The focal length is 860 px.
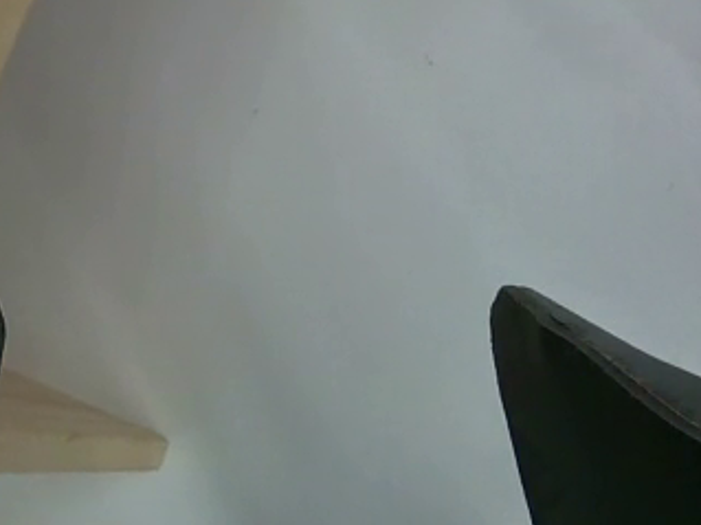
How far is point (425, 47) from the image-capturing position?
0.406 metres

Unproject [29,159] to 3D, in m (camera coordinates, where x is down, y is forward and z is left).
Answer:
(-0.055, 0.438, 0.171)

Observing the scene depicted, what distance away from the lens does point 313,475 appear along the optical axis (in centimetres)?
37.5

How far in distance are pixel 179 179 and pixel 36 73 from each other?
0.367ft

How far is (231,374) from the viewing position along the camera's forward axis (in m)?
0.391

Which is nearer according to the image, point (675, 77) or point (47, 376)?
point (675, 77)

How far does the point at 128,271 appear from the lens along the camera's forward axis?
41.2 centimetres

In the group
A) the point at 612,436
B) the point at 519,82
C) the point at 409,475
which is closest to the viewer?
the point at 612,436

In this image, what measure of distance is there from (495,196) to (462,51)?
0.072 metres

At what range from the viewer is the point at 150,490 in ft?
1.272

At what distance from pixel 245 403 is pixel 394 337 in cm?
7.3

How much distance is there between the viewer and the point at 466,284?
0.378 meters

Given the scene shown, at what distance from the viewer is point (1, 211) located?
0.434 metres

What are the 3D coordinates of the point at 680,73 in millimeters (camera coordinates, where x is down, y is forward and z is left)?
(-81, 379, -139)

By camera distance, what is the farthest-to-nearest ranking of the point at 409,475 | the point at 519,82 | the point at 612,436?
the point at 519,82, the point at 409,475, the point at 612,436

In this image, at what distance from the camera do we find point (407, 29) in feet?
1.343

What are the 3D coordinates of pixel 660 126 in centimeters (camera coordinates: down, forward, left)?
(-5.8, 37.6, -12.9)

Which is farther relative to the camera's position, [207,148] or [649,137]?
[207,148]

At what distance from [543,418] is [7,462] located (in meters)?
0.199

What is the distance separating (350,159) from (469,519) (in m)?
0.163

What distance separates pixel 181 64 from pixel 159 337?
14.0 cm

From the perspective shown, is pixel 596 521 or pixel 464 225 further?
pixel 464 225

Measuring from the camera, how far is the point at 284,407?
1.258 ft
